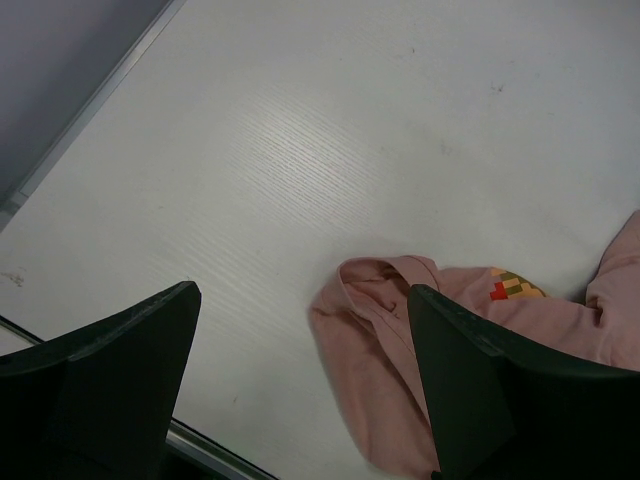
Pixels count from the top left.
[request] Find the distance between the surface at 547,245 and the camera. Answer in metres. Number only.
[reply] 0.374
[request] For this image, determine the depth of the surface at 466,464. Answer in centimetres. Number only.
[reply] 9.2
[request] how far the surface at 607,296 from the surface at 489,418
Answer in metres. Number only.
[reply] 0.323
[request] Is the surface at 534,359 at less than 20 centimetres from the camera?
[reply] yes
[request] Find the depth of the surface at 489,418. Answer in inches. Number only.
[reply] 3.2
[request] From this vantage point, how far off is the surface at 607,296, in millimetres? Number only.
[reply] 326
